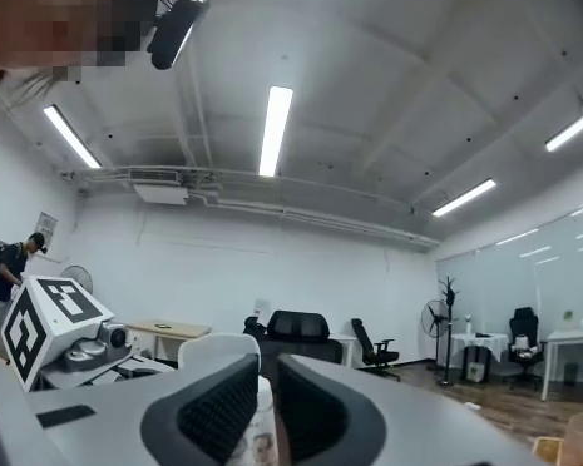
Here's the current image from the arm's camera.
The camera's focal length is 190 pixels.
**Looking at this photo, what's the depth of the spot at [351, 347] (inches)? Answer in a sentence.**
The camera sees the spot at [351, 347] at a depth of 99.8 inches.

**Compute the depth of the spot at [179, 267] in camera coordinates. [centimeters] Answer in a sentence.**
Seen from the camera, the spot at [179, 267] lies at a depth of 282.8 centimeters.

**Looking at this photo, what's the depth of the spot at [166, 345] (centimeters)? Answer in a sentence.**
The estimated depth of the spot at [166, 345] from the camera is 230.6 centimeters.

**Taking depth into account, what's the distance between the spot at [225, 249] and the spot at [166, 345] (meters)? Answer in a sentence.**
In the real scene, the spot at [225, 249] and the spot at [166, 345] are separated by 1.909 meters, point to point.

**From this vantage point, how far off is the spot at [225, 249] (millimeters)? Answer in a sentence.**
The camera sees the spot at [225, 249] at a depth of 3113 millimeters.

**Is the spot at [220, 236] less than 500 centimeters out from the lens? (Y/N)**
Y.

